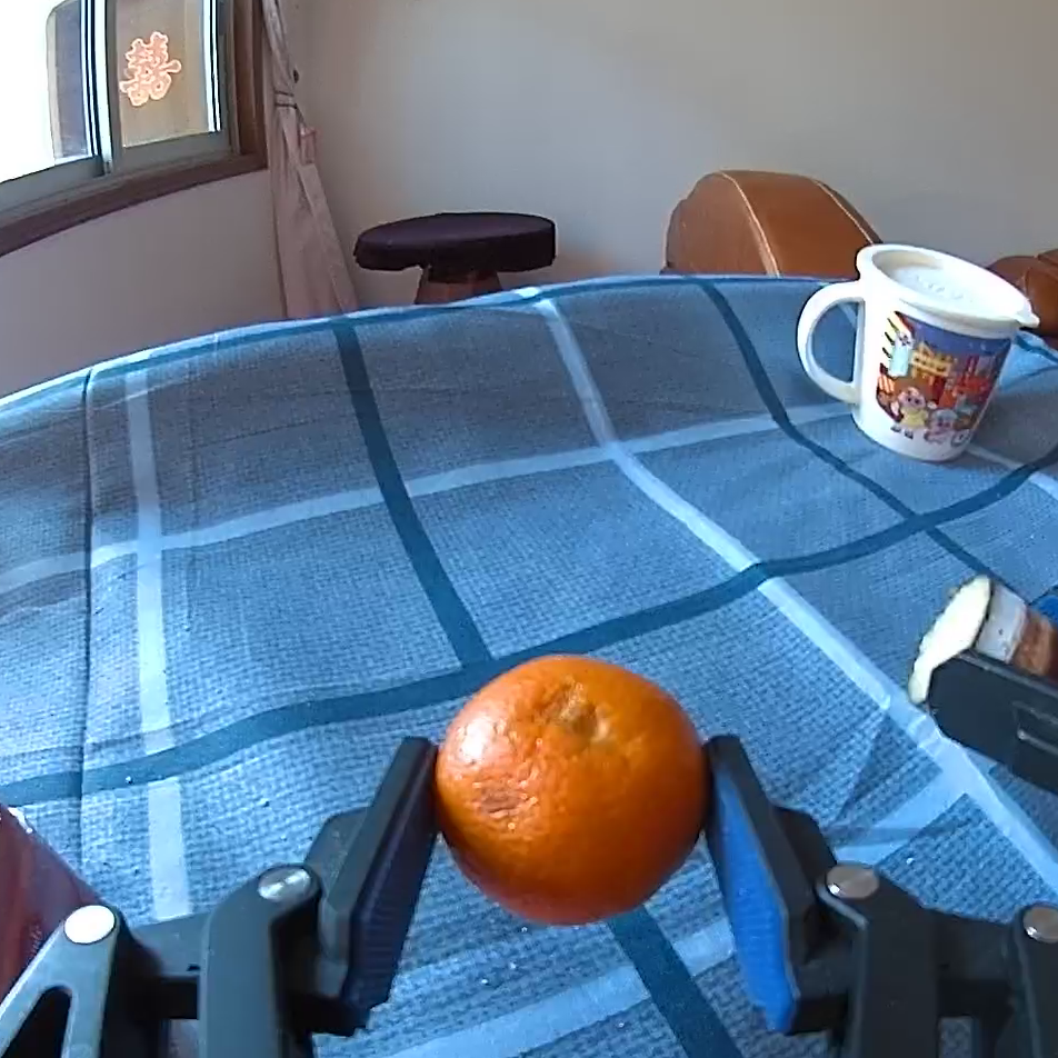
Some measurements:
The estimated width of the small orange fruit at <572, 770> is 43 mm.
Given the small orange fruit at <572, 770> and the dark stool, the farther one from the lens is the dark stool.
